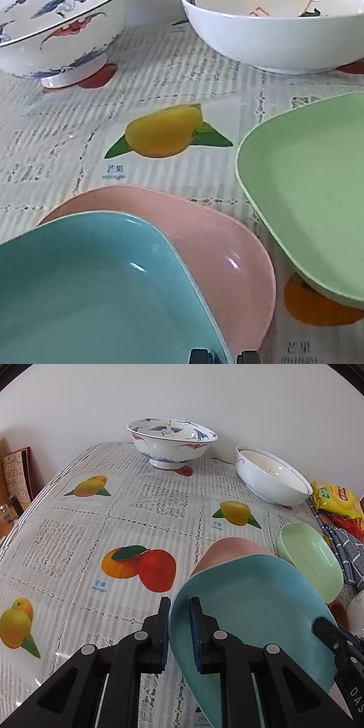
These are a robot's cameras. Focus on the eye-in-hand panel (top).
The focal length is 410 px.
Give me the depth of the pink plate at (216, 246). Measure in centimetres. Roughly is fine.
It's about 19 centimetres away.
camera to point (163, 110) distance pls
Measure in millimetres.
The depth is 311 millimetres.
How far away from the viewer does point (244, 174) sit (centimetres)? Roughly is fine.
22 centimetres.
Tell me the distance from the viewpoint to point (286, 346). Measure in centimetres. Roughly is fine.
About 17 centimetres.
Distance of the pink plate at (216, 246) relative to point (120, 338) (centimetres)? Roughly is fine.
It comes to 6 centimetres.
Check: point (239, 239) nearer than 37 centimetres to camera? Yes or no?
yes
